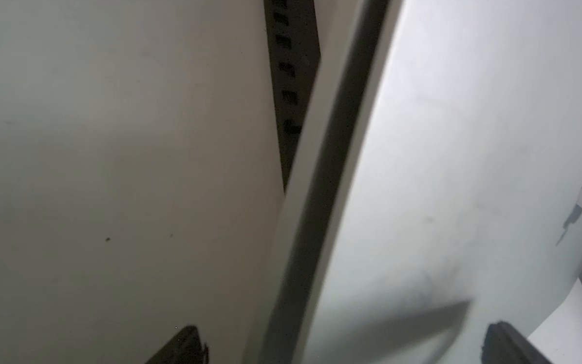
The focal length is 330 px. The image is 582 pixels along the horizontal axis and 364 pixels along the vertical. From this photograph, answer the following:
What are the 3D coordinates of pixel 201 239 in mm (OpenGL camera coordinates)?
(-32, -20, -135)

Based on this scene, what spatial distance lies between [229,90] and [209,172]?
0.04 m

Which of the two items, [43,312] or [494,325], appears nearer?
[494,325]

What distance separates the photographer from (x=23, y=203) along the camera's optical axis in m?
0.11

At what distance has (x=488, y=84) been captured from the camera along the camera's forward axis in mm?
55

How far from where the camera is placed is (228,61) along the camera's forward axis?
152 mm

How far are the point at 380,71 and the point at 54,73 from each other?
0.12 metres

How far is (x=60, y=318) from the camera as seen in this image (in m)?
0.11

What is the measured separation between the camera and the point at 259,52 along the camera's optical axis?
161 mm

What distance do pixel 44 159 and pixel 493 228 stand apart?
13.5cm

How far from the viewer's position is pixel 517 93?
6.1 centimetres

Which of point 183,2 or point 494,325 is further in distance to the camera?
point 183,2

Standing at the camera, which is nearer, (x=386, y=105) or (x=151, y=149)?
(x=386, y=105)

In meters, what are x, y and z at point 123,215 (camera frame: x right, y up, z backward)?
(-0.054, -0.010, -0.123)

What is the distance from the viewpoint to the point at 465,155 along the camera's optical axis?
6.1 centimetres

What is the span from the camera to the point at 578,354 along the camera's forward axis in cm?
29.9

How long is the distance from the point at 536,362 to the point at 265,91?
0.452 ft

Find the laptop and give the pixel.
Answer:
(316, 169)
